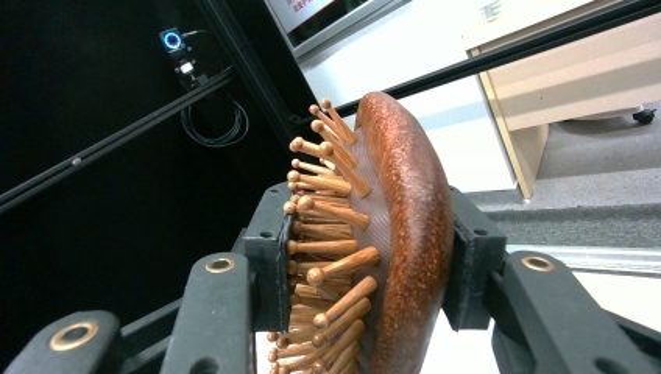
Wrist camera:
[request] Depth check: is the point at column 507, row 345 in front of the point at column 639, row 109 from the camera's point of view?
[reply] Yes
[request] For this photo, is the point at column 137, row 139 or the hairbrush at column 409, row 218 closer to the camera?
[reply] hairbrush at column 409, row 218
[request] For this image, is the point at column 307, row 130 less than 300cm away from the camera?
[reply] Yes
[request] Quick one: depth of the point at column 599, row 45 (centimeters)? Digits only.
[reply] 99.9
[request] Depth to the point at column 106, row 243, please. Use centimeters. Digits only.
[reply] 111.2
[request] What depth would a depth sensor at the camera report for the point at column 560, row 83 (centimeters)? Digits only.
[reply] 111.3
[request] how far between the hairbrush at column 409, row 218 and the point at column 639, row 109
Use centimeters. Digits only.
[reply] 190.4
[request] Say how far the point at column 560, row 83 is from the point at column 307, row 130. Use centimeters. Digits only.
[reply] 92.7
